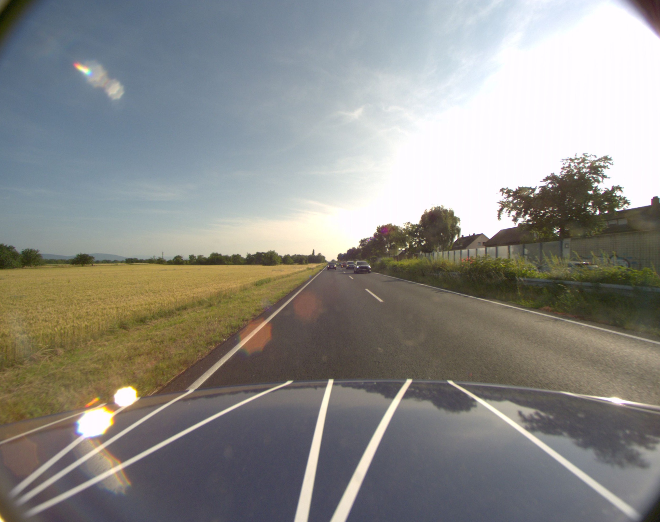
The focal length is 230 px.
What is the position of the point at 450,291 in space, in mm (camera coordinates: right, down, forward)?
(6152, 1457, 11937)

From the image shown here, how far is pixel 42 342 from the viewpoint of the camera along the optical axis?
575cm

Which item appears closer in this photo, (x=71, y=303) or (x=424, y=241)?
(x=71, y=303)

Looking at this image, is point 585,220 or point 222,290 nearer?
point 222,290

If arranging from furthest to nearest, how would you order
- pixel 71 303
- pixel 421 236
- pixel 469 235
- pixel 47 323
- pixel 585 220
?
pixel 469 235, pixel 421 236, pixel 585 220, pixel 71 303, pixel 47 323

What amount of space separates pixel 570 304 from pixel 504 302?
1.70 metres

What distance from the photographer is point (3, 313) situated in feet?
28.5

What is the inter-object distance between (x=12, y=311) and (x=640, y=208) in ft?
210

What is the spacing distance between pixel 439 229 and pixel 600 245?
1307 inches

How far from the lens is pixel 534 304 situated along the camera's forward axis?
7822mm

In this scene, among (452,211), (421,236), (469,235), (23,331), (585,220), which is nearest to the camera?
(23,331)

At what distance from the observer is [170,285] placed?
2029cm

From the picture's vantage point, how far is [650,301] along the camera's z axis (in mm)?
5641

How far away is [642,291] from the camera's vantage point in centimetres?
574

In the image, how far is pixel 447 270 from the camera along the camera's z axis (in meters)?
14.9

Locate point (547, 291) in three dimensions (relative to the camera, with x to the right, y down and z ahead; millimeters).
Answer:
(7576, 982, 8127)

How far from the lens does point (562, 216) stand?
25.0 metres

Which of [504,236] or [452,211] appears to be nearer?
[452,211]

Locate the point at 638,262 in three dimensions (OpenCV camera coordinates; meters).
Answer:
(19.98, -0.07, 15.07)

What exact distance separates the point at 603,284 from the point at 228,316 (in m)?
11.2

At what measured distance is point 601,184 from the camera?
84.0ft

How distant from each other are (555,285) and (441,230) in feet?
148

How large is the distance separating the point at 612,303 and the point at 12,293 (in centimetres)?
3014
